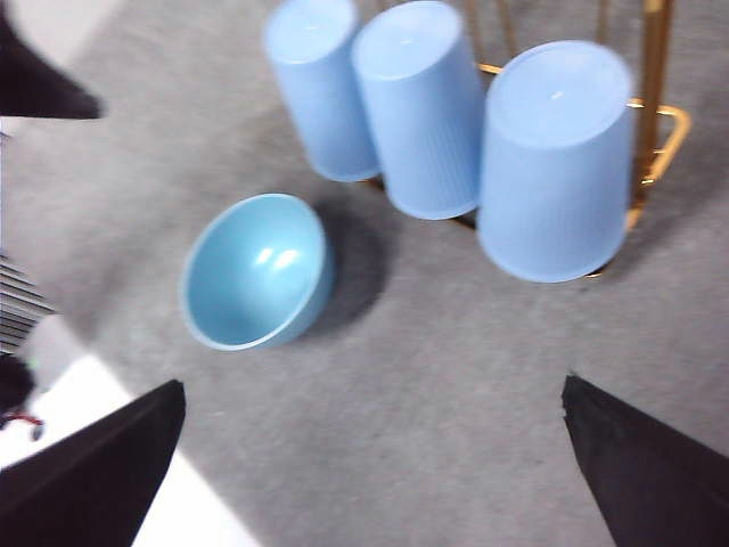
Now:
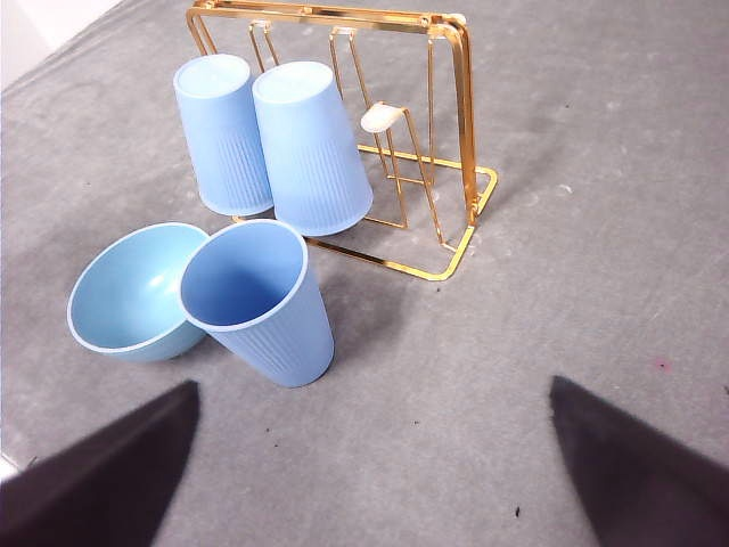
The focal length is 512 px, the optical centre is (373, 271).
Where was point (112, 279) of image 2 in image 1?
[223, 250]
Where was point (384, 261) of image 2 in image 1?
hidden
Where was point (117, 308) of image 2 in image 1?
[231, 279]
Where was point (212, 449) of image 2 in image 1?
[322, 444]
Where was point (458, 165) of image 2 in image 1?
[632, 103]
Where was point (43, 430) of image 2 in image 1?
hidden
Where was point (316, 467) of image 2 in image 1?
[424, 489]
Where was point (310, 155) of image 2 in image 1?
[425, 136]
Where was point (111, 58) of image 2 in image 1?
out of view
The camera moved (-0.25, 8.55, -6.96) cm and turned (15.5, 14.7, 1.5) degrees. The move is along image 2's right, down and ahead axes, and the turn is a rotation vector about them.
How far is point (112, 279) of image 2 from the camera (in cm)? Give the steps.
Match in image 1: (223, 250)
Lens distortion: small
Without the rotation = (223, 250) rotated by (-15.5, -14.7, -1.5) degrees = (58, 404)
Shift in y = 404 - 279 = 125 px
Pixels from centre = 404 - 271 = 133 px
Depth = (focal length × move down - pixels from centre × move ahead) / shift = (512 × 8.55 - 133 × (-6.96)) / 125 = (4377.6 - (-925.68)) / 125 = 5303.28 / 125 = 42.4 cm
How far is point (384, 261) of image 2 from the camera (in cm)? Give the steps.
Match in image 1: hidden, so can't triangulate
Depth ≈ 42.7 cm
